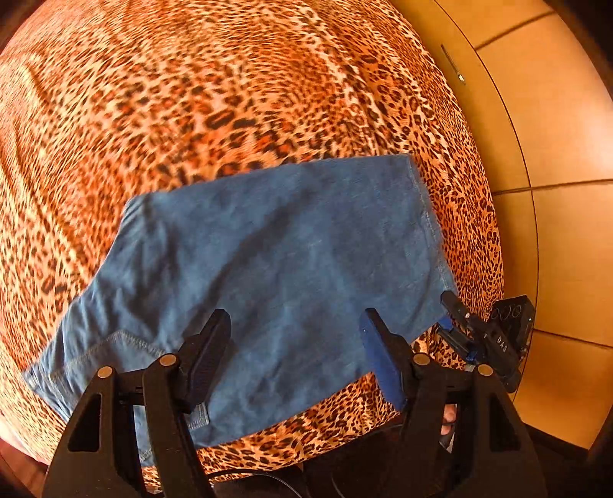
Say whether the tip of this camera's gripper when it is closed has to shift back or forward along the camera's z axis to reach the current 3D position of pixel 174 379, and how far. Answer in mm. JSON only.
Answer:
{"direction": "back", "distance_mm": 64}

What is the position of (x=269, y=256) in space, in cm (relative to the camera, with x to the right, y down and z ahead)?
(-2.6, 0.5, 23.7)

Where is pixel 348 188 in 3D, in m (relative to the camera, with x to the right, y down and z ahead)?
(0.060, -0.072, 0.258)

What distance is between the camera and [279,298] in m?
0.239

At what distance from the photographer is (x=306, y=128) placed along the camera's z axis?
0.247m

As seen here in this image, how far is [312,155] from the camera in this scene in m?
0.250

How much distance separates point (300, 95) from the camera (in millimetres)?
244

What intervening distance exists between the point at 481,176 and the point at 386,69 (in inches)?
10.92

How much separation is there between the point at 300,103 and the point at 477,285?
428mm

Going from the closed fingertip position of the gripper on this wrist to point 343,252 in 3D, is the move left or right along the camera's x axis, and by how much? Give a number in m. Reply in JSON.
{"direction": "right", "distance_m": 0.052}

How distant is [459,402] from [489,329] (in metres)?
0.280

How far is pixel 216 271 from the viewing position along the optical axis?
0.221 m

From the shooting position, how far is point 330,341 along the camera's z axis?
25.4 cm

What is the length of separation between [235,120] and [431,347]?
0.419m

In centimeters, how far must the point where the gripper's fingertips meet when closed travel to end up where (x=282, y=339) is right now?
12.4

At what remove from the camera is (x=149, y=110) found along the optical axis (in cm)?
19.7

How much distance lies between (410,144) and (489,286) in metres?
0.333

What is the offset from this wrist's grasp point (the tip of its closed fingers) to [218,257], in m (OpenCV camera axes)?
(-0.075, -0.030, 0.091)

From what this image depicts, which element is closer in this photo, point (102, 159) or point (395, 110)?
point (102, 159)

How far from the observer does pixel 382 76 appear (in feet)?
0.916

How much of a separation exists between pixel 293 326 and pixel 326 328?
39 millimetres

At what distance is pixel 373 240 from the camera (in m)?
0.264

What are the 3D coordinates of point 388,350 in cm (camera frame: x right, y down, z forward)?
(3.7, 4.0, 8.4)
